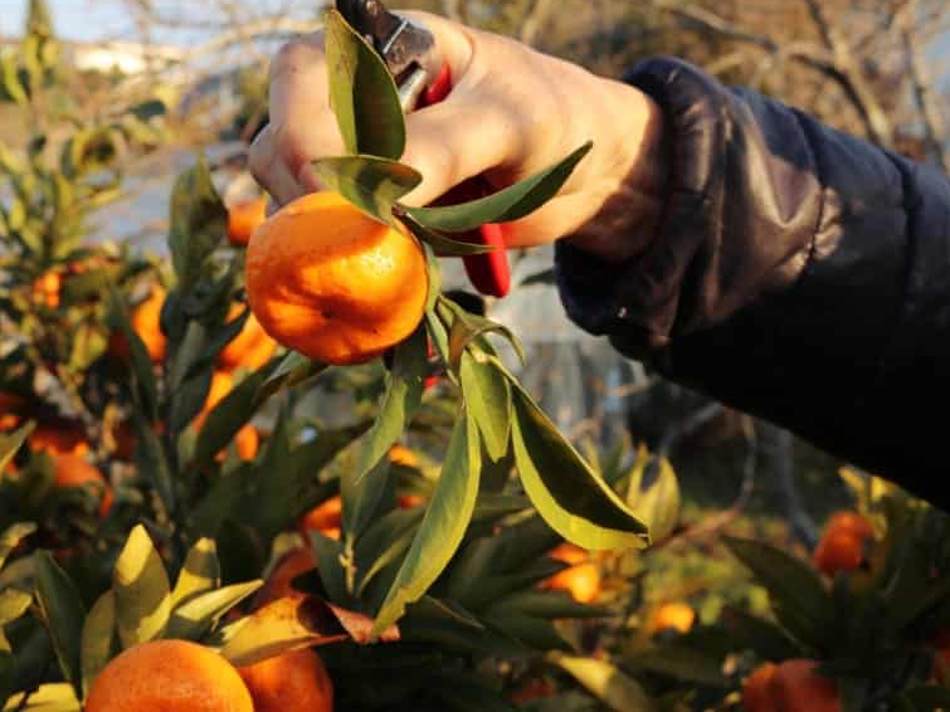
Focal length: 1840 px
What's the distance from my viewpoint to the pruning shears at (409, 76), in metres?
About 0.728 m.
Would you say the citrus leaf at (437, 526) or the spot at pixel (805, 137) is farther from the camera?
The spot at pixel (805, 137), it's more distant.
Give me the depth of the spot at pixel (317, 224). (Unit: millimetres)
Looks like 631 mm.
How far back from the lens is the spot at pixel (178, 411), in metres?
Somewhere near 0.923 m.
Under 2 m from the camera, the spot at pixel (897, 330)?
Yes
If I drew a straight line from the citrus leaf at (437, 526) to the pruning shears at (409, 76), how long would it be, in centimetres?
Approximately 21.7 cm.
